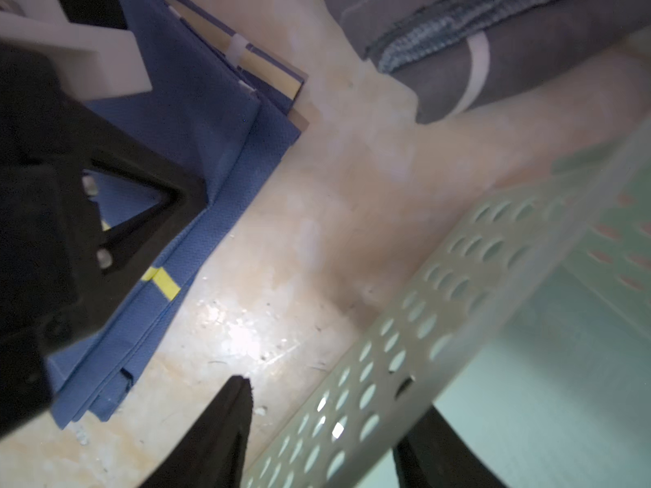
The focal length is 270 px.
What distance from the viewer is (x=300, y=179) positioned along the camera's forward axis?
13.9 cm

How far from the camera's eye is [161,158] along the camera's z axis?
0.10 m

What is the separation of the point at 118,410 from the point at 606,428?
261mm

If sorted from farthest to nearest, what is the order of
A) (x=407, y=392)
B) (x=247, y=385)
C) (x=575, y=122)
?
(x=575, y=122)
(x=247, y=385)
(x=407, y=392)

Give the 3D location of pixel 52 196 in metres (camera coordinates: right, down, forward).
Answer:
(-0.067, -0.011, 0.063)

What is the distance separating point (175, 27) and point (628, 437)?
28.2cm

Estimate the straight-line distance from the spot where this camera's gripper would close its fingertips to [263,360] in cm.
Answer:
6.2

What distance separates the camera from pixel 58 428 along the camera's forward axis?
0.532ft

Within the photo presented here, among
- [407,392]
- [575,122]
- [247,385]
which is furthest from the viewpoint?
[575,122]

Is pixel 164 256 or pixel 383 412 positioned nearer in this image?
pixel 383 412

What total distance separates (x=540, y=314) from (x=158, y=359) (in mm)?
204

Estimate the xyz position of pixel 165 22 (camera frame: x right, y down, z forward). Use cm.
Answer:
(-7.4, -9.5, 12.2)

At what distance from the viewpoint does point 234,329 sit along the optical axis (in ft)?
0.49

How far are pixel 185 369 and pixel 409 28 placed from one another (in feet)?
0.62

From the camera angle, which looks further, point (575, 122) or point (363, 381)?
point (575, 122)

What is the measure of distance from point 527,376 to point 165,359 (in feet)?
0.63

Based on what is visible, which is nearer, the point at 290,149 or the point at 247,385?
the point at 247,385

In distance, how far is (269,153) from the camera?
0.13 m

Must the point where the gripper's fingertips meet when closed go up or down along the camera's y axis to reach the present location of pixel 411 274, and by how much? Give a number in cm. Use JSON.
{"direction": "up", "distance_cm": 3.6}

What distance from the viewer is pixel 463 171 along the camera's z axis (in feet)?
0.44

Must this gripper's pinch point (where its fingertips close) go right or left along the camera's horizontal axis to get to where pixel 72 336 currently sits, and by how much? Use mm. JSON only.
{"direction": "left", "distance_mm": 63}

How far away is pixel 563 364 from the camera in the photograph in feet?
0.46

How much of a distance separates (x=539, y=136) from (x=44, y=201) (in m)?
0.18

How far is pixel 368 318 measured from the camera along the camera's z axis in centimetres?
14.3

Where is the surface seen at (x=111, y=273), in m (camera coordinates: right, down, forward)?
(-0.067, 0.009, 0.082)

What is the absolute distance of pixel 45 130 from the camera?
6.3cm

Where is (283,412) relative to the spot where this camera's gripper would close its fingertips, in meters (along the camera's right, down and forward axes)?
(-0.019, 0.036, 0.054)
